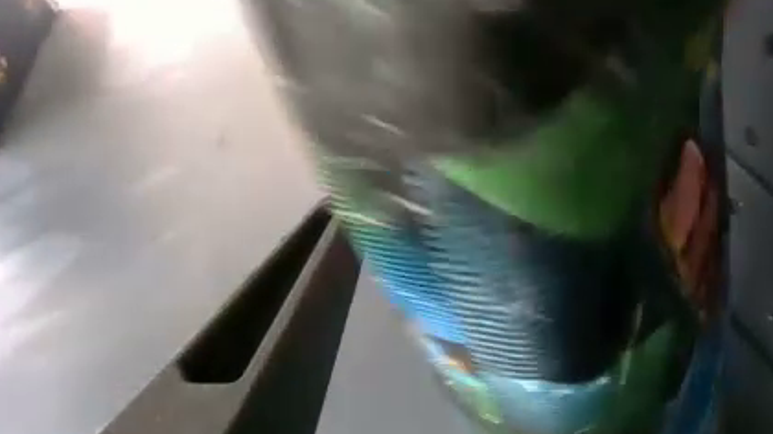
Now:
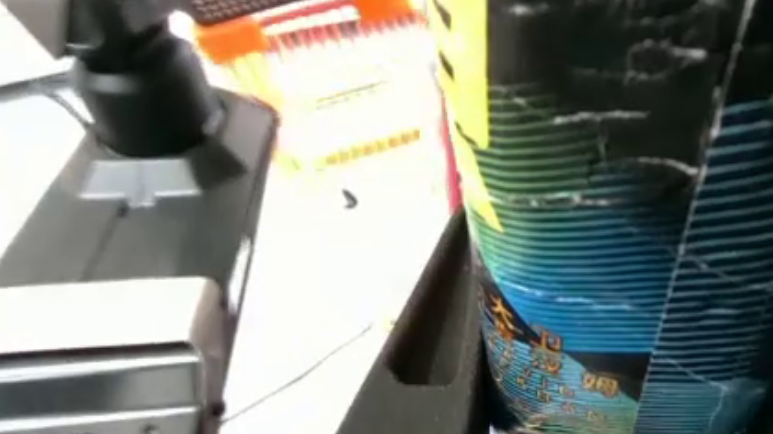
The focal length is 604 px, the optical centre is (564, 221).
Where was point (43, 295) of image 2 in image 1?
out of view
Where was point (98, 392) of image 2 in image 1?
out of view
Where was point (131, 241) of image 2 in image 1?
out of view
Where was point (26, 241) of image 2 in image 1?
out of view
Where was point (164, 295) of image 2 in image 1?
out of view
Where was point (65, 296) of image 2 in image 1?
out of view
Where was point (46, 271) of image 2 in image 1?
out of view
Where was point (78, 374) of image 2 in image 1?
out of view
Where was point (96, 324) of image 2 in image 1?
out of view
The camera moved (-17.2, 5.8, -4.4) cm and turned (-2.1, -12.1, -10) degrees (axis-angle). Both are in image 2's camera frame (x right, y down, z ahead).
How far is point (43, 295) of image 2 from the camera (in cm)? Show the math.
Match in image 1: out of view, so can't triangulate
Estimated depth ≈ 37.1 cm
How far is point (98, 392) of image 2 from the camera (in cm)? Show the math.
Match in image 1: out of view, so can't triangulate
Estimated depth ≈ 34.5 cm
